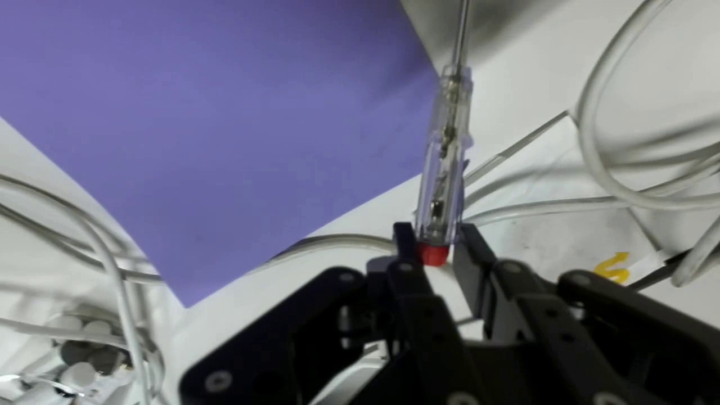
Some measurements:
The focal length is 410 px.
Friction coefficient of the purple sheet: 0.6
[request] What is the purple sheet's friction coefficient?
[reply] The purple sheet's friction coefficient is 0.6.
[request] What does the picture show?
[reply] A black robotic gripper holds a screwdriver with a clear handle and a red end above a white surface with a purple sheet and pale cables.
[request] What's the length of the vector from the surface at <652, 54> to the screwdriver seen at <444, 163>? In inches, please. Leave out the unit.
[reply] 7.0
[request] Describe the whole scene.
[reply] A black gripper at the bottom holds a screwdriver with a transparent handle, its metal shaft pointing toward the top of the picture. A large purple sheet lies on a white surface to the left, with pale cables looping on both sides. On the right there is also a clear or whitish flat item with a yellow mark on it.
